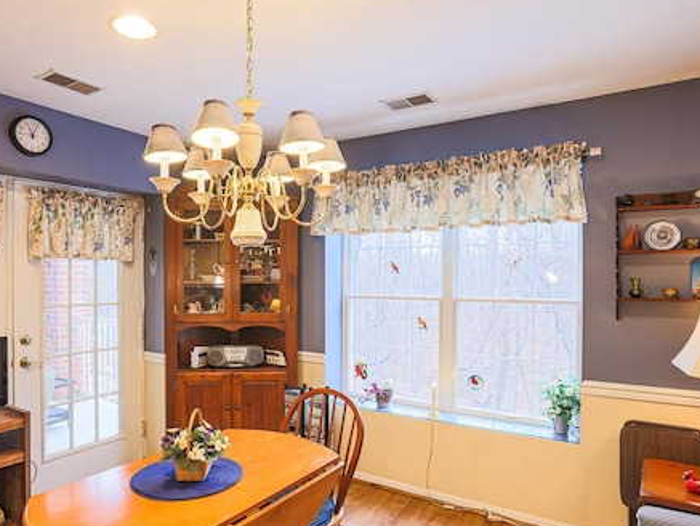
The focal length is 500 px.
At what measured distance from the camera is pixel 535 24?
84.8 inches

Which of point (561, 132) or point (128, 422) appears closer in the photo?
point (561, 132)

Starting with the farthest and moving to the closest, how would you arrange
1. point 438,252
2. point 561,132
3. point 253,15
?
point 438,252 > point 561,132 > point 253,15

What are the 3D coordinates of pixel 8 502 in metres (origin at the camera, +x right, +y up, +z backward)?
(-1.88, -1.32, -2.58)

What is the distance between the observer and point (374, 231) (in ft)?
11.2

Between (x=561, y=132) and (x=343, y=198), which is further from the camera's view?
(x=343, y=198)

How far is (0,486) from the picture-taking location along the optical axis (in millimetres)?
2629

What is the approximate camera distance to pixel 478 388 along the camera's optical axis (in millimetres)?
3341

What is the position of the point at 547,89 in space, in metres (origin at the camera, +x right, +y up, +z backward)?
(1.05, 0.93, -2.84)

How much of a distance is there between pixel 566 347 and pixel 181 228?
2.68 m

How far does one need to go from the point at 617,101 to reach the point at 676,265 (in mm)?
905

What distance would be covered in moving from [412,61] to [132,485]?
7.18ft

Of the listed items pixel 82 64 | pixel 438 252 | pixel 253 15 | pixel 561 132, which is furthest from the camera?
pixel 438 252

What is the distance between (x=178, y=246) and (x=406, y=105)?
1.86 m

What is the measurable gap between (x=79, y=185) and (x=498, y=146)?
2.73 metres

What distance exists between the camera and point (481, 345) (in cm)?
335

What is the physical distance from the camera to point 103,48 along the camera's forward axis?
87.1 inches

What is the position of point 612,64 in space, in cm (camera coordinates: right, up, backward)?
(124, 94, -256)

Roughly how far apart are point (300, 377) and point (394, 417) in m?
0.77

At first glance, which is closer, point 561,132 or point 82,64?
point 82,64

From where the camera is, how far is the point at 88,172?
3144 millimetres

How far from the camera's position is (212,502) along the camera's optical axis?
1.64m

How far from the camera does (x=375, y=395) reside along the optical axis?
11.7 ft
